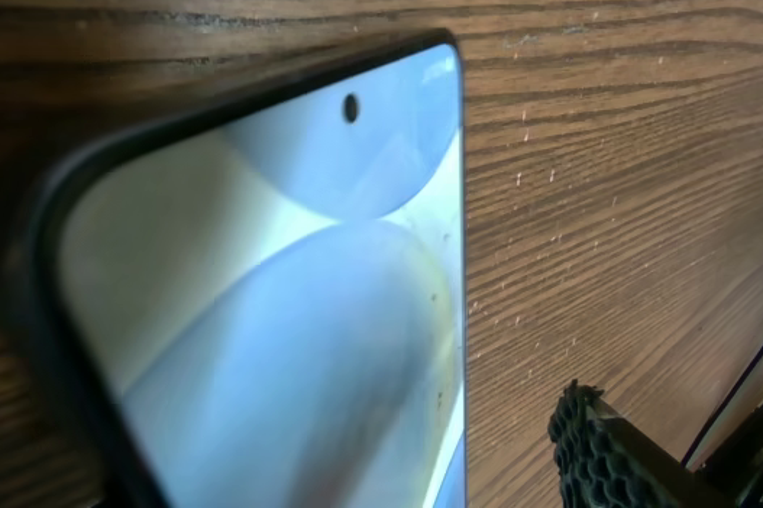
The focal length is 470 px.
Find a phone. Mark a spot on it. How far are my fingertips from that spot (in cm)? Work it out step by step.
Where the fingertips would meet: pixel (396, 414), depth ~ 9.5 cm
Phone: pixel (246, 259), depth ~ 6.9 cm
Forward = object depth - fingertip depth = 6.9 - 9.5 = -2.6 cm
Right of the fingertips ~ -2.2 cm
Down from the fingertips ~ -3.2 cm
Total distance = sqrt(forward**2 + right**2 + down**2) = sqrt((-2.6)**2 + (-2.2)**2 + (-3.2)**2) = 4.7 cm
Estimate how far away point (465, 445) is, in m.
0.143
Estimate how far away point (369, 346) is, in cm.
9.1
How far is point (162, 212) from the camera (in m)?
0.061
